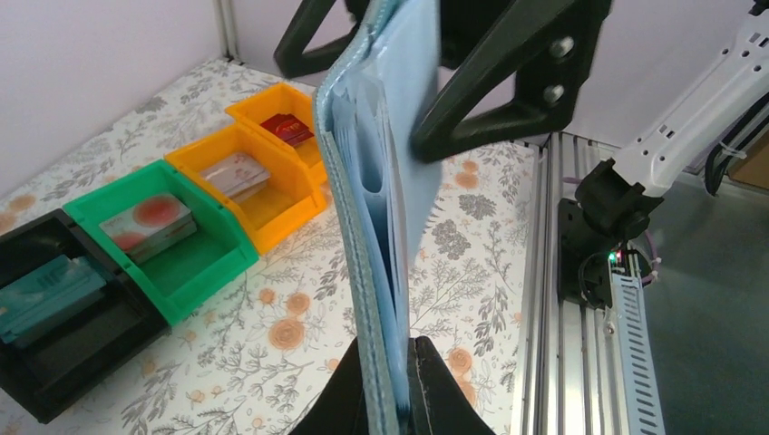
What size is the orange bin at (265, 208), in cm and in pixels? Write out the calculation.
True size ≈ 18.4 cm
Edges: (208, 136), (299, 227)
Apparent size = √((299 - 208)² + (227 - 136)²) = 129 px
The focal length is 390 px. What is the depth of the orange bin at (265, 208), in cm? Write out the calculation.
Depth = focal length × true size / apparent size = 390 × 18.4 / 129 = 55.6 cm
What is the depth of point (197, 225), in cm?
52.2
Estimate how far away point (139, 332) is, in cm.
39.3
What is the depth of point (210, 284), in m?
0.44
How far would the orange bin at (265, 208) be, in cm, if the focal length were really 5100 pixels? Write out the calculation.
Depth = focal length × true size / apparent size = 5100 × 18.4 / 129 = 727.4 cm
